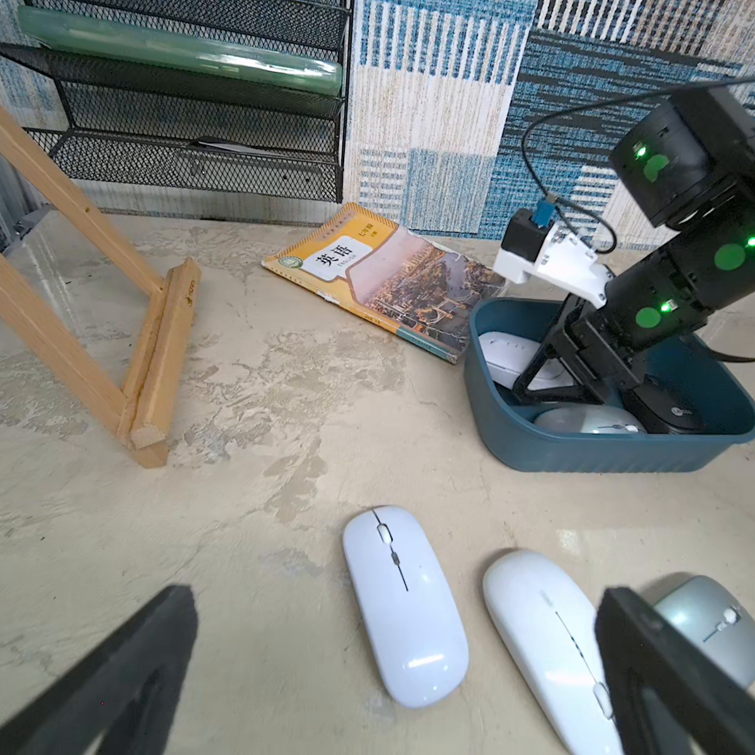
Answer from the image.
Should the hand be moved left or right to match up with the dark teal storage box at x=601, y=452? right
What lateral offset separates the black mouse at x=673, y=416 from the gripper's fingertips, in cm? Count right as positive. 24.8
Ignoring left-right and up-down, how far ahead of the fingers along the gripper's pointing direction is the black mouse at x=673, y=416, in cm? 26.0
Compute the distance from the fingertips to the white mouse at x=503, y=353. Use cm. 33.8
From the camera, how far is the dark teal storage box at x=601, y=452, in cm? 33.6
